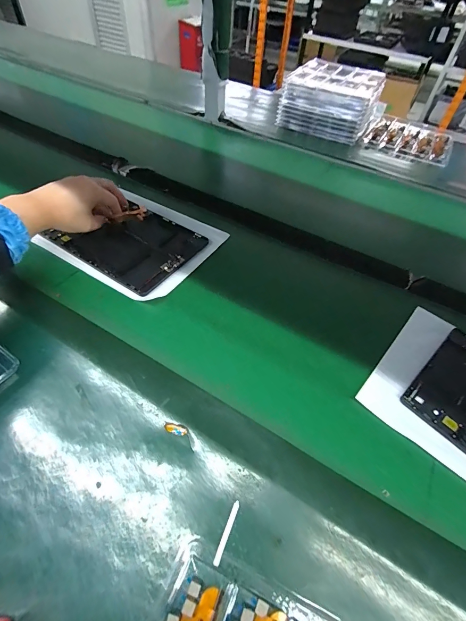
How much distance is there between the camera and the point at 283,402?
0.349m

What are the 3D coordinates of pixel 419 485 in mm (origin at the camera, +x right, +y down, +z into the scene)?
(182, 171, 304)

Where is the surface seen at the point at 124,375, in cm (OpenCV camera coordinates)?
(-12.2, 7.3, 35.0)

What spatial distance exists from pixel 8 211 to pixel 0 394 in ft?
0.688

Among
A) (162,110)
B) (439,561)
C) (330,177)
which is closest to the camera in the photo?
(439,561)

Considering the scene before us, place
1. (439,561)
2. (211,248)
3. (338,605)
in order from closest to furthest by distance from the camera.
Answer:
1. (338,605)
2. (439,561)
3. (211,248)

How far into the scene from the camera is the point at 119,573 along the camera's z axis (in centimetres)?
24.9

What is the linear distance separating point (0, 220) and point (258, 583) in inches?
17.20

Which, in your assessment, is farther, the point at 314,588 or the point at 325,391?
the point at 325,391

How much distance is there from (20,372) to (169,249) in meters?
0.265

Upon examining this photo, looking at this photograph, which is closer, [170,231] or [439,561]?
[439,561]

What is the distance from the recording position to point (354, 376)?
37.0 cm

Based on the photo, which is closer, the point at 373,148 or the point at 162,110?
the point at 373,148

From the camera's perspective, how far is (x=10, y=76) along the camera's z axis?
3.702 ft

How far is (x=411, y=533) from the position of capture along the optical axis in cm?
27.2

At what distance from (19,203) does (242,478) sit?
1.383ft

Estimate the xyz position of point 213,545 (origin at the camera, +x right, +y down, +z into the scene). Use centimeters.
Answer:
(-1.6, 19.6, 25.9)

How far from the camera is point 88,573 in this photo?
248 mm

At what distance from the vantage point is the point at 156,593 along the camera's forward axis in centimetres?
24.1

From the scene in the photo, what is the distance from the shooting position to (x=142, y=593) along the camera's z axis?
24.2 cm

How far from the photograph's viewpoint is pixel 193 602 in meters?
0.234

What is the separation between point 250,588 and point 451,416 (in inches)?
10.74

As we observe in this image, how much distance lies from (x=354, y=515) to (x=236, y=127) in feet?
2.937
